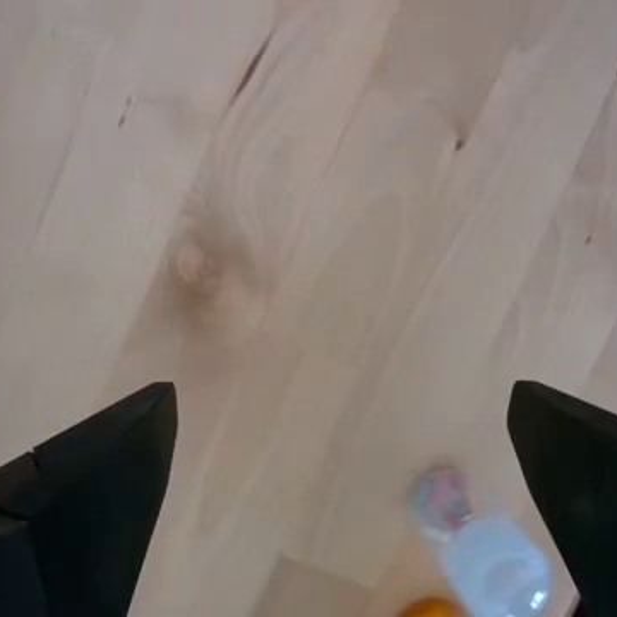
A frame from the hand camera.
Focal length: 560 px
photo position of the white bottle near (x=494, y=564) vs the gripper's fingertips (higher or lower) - lower
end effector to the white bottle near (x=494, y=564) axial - 5 cm
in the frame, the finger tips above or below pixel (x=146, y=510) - above
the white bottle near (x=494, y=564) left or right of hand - right
